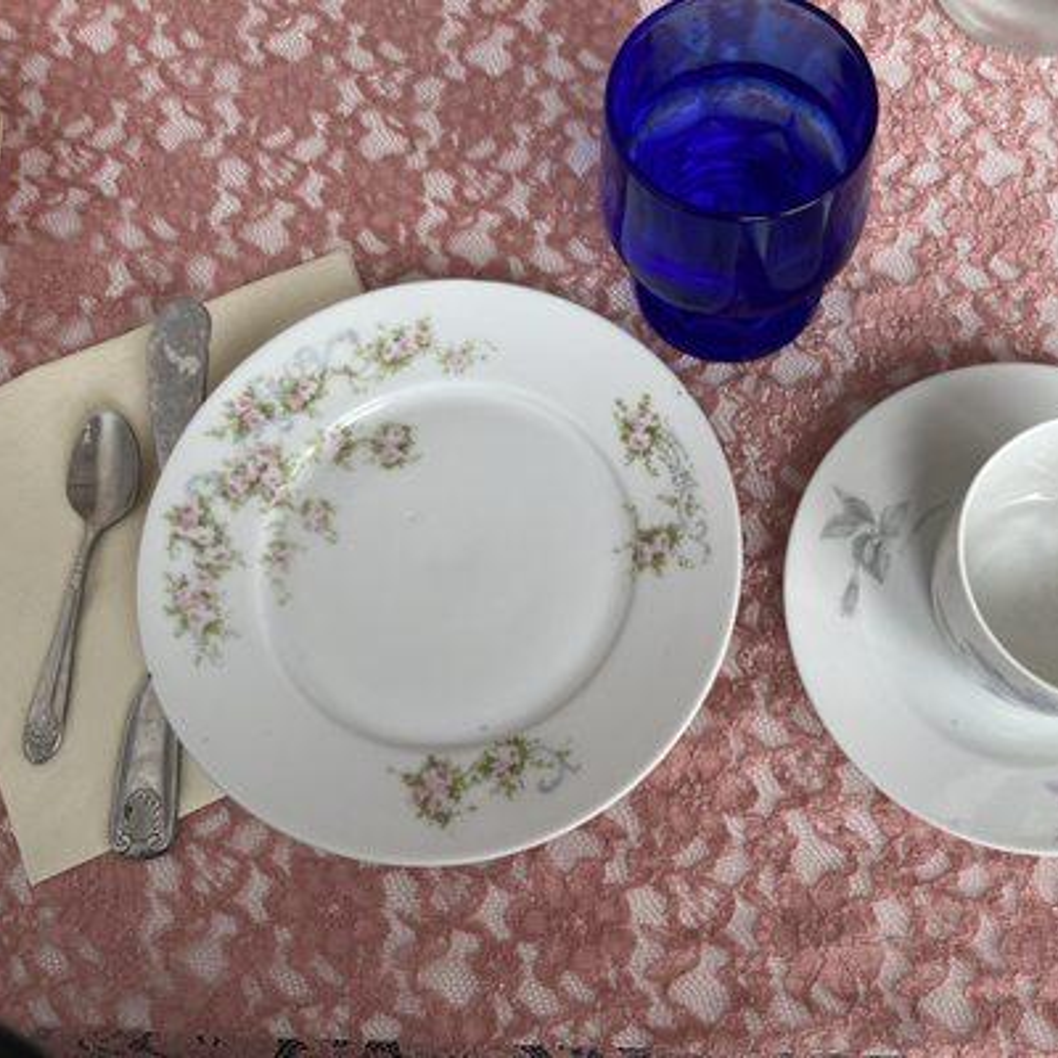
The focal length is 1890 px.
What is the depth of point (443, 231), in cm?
61.7
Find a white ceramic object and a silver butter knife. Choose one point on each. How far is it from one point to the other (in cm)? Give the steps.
White ceramic object: at (440, 572), depth ≈ 56.6 cm
Silver butter knife: at (146, 715), depth ≈ 55.3 cm
Offset across the image ≈ 9.4 cm
Depth offset = 56.6 − 55.3 = 1.3 cm
Straight-line distance = √(offset across the image² + depth offset²) = √(9.4² + 1.3²) = 9.5 cm
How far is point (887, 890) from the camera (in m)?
0.558
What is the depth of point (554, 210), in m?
0.619
